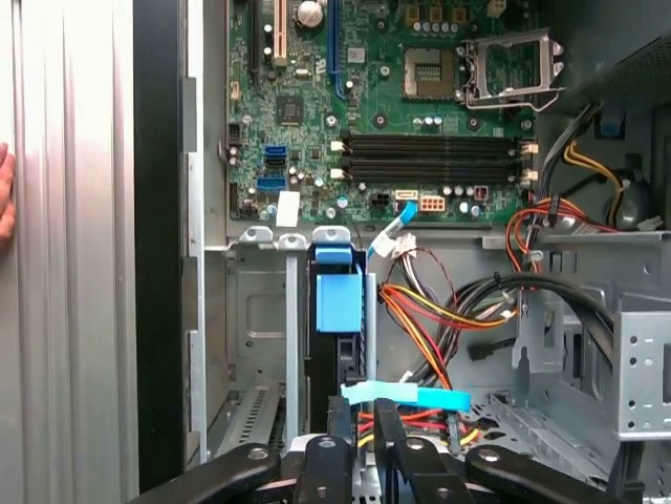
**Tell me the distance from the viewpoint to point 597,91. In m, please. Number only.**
0.293

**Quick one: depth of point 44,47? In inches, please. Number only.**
13.0

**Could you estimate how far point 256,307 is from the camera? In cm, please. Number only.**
34.1

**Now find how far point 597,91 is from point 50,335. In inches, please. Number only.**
18.2

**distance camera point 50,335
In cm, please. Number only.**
34.0

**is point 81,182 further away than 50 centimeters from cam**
no

